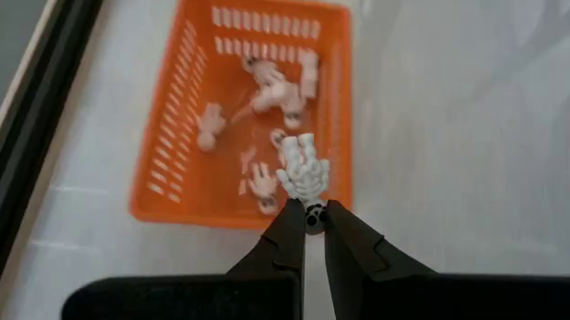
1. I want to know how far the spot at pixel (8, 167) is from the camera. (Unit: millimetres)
189 mm
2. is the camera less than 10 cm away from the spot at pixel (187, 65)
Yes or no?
no
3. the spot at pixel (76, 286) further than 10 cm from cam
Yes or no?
yes
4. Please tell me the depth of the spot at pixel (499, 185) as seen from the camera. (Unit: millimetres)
232 mm
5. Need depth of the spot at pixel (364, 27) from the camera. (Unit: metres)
0.269 m
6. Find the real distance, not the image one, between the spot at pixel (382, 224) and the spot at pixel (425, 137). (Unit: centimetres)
8.2 cm
